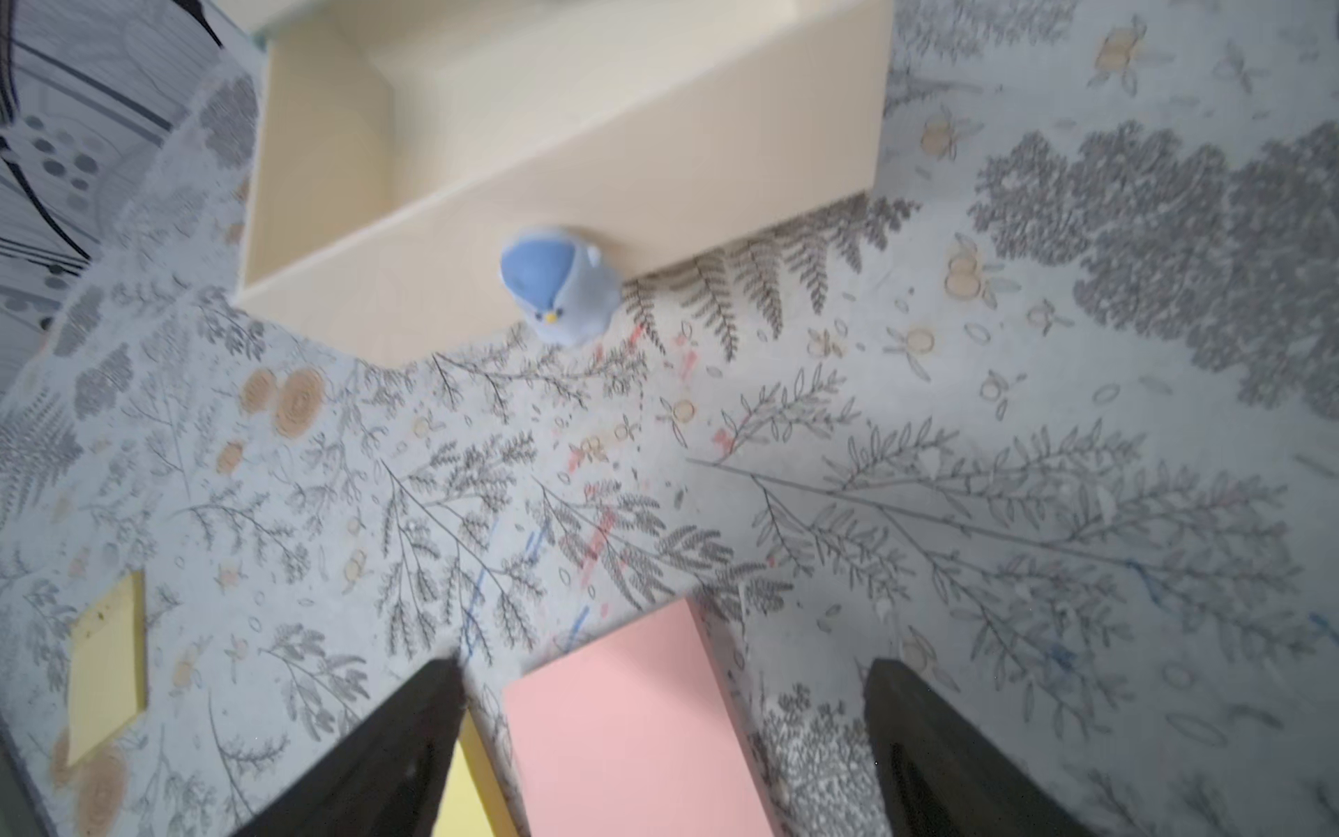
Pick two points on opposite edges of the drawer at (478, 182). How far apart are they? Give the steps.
Actual size ≈ 18.0 cm
Edge pixels: (252, 182), (871, 182)
Size in pixels = 871 − 252 = 619 px
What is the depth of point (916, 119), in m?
0.189
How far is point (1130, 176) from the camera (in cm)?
15.8
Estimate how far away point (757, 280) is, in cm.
19.3
